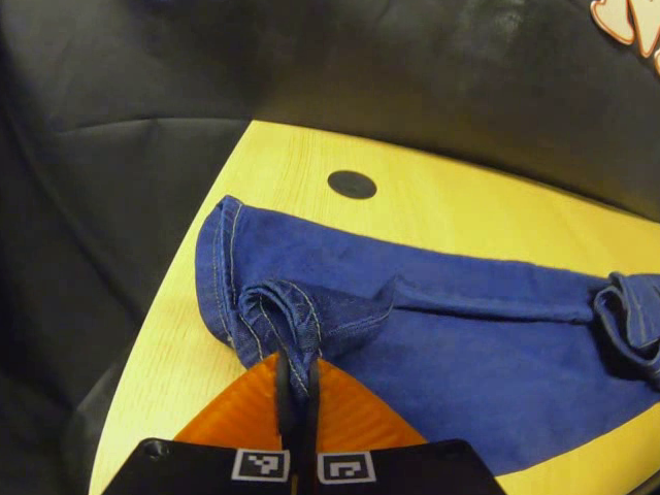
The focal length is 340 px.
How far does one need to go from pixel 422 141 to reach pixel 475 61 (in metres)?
0.149

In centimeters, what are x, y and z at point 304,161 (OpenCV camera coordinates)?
(-2.8, -11.1, 36.0)

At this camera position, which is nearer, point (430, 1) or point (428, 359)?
point (428, 359)

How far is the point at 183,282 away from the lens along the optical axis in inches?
8.28

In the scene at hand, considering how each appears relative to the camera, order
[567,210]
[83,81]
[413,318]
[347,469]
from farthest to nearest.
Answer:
[567,210] → [83,81] → [413,318] → [347,469]

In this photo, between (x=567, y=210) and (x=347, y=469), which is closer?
(x=347, y=469)

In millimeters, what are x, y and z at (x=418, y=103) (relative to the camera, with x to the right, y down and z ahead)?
(114, -202, 368)

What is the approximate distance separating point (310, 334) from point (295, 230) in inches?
4.50

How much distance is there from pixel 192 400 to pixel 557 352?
25.8 centimetres

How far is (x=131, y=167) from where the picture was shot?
0.433m

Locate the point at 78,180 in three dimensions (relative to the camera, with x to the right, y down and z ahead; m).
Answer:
(-0.425, -0.123, 0.431)

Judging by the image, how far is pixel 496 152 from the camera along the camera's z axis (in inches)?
16.37

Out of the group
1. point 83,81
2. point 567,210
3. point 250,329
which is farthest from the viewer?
point 567,210

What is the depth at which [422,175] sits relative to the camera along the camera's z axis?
385 millimetres

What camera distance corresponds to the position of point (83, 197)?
457 mm

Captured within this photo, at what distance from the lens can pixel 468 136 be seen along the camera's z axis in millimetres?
401

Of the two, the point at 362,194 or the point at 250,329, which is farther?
the point at 362,194

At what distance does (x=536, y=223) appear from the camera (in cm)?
36.4

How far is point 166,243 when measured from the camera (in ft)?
1.842

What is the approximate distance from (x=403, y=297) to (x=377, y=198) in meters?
0.148

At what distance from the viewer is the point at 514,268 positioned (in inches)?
10.48

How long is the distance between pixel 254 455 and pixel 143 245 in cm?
59.1

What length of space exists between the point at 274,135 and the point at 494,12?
1.085ft
